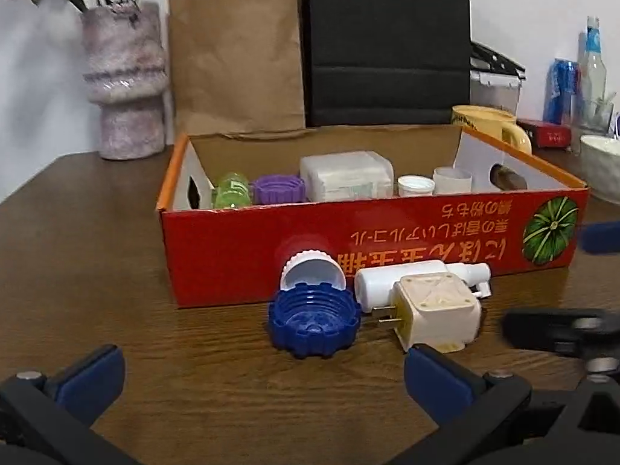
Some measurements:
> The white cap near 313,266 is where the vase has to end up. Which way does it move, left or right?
Right
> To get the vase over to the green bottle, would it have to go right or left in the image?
Right
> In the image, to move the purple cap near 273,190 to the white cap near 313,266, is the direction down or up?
Down
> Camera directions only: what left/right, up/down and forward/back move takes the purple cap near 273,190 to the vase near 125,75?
Left by 21.1 centimeters, then up by 18.8 centimeters, then forward by 15.9 centimeters
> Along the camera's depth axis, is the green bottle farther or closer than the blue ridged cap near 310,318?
Farther
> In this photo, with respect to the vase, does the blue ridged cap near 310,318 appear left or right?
Right
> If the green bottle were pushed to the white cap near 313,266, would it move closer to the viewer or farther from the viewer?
Closer
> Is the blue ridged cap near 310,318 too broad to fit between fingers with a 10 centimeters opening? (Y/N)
N
